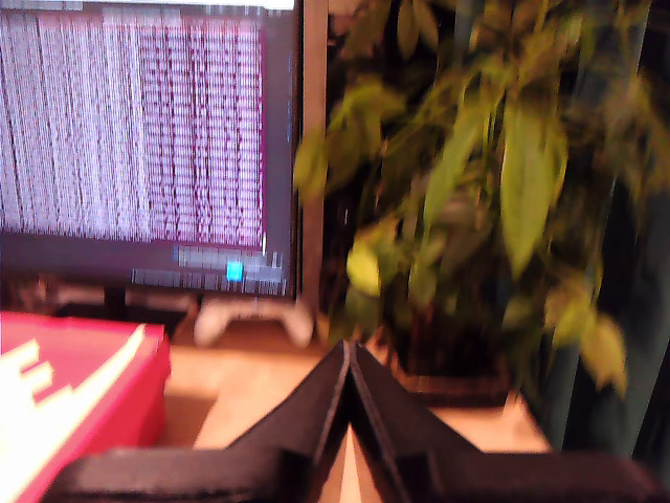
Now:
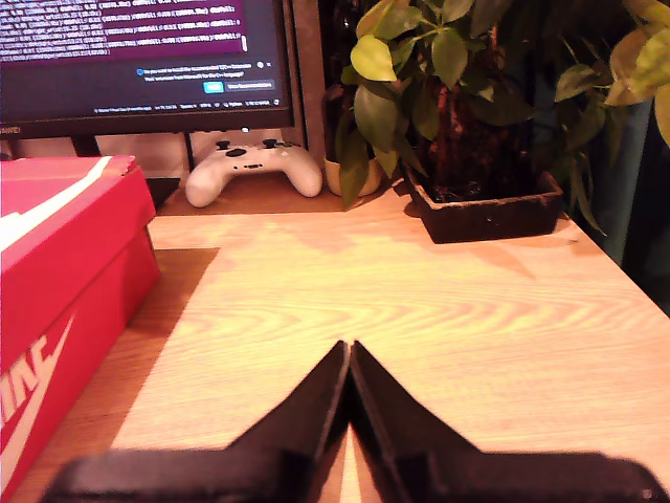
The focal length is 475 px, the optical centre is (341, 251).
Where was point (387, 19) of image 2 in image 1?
[378, 243]
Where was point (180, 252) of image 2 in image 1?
[183, 397]
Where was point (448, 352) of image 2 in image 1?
out of view
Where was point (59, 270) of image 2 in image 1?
[98, 453]
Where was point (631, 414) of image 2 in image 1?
out of view
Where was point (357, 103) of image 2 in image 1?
[348, 298]
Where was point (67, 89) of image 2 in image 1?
[112, 257]
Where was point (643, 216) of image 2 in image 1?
[584, 389]
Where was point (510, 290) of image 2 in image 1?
hidden
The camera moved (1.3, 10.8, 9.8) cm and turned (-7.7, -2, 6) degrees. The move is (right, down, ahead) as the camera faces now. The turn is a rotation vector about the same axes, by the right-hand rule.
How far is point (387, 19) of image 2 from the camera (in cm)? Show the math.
Same point in image 1: (378, 243)
Lens distortion: small
Without the rotation = (378, 243) rotated by (7.7, 2, -6) degrees = (391, 174)
Disparity in y = 174 − 19 = 155 px
Pixels from centre = 174 − 251 = -77 px
Depth = (focal length × move down − pixels from centre × move ahead) / disparity = (475 × 10.8 − (-77) × 9.8) / 155 = (5130 − (-754.6)) / 155 = 5884.6 / 155 = 38.0 cm
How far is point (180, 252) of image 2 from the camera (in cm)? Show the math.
Same point in image 1: (183, 397)
Lens distortion: small
Without the rotation = (183, 397) rotated by (7.7, 2, -6) degrees = (218, 342)
Disparity in y = 342 − 252 = 90 px
Pixels from centre = 342 − 251 = 91 px
Depth = (focal length × move down − pixels from centre × move ahead) / disparity = (475 × 10.8 − 91 × 9.8) / 90 = (5130 − 891.8) / 90 = 4238.2 / 90 = 47.1 cm
